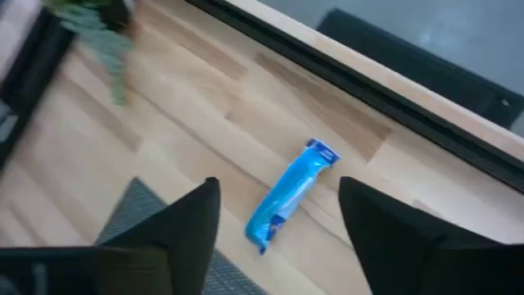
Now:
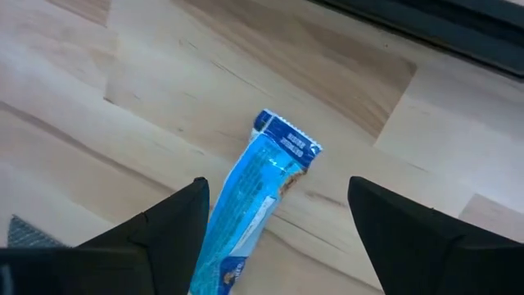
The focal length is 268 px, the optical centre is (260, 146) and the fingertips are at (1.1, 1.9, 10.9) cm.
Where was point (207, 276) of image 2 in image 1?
[262, 225]
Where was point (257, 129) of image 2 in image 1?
[307, 146]
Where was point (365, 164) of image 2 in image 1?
[360, 174]
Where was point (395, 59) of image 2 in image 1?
[382, 125]
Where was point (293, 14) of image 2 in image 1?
[335, 95]
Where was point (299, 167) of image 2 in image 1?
[328, 164]
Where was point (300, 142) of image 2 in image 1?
[330, 153]
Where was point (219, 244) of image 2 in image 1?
[271, 206]
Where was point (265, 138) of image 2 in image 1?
[312, 150]
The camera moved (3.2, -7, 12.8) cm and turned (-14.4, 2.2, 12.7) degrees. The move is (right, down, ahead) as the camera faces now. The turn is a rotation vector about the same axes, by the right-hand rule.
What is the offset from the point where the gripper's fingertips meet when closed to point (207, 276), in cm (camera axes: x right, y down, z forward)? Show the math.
Same point in image 1: (262, 225)
Lens distortion: small
Without the rotation = (262, 225) rotated by (14.4, -2.2, -12.7) degrees = (261, 155)
Parallax in y = 155 − 276 = -121 px
Pixels from centre = 155 − 146 = 9 px
Depth = (focal length × move down − pixels from centre × move ahead) / parallax = (268 × (-7) − 9 × 12.8) / (-121) = (-1876 − 115.2) / (-121) = -1991.2 / (-121) = 16.5 cm
Right of the camera = (x − centre x) × depth / focal length = (207 − 260) × 16.5 / 268 = -3.3 cm
Down from the camera = (y − centre y) × depth / focal length = (276 − 146) × 16.5 / 268 = 8.0 cm
From the fingertips = (right, down, depth) − fingertips = (-3.3, 8.0, 16.5) − (1.1, 1.9, 10.9) = (-4.4, 6.1, 5.6) cm
Between the fingers? no
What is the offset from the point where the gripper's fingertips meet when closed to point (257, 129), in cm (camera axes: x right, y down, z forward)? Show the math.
Same point in image 1: (307, 146)
Lens distortion: small
Without the rotation = (307, 146) rotated by (14.4, -2.2, -12.7) degrees = (289, 68)
Parallax in y = 68 − 129 = -61 px
Pixels from centre = 68 − 146 = -78 px
Depth = (focal length × move down − pixels from centre × move ahead) / parallax = (268 × (-7) − (-78) × 12.8) / (-61) = (-1876 − (-998.4)) / (-61) = -877.6 / (-61) = 14.4 cm
Right of the camera = (x − centre x) × depth / focal length = (257 − 260) × 14.4 / 268 = -0.2 cm
Down from the camera = (y − centre y) × depth / focal length = (129 − 146) × 14.4 / 268 = -0.9 cm
From the fingertips = (right, down, depth) − fingertips = (-0.2, -0.9, 14.4) − (1.1, 1.9, 10.9) = (-1.3, -2.8, 3.5) cm
Between the fingers? no
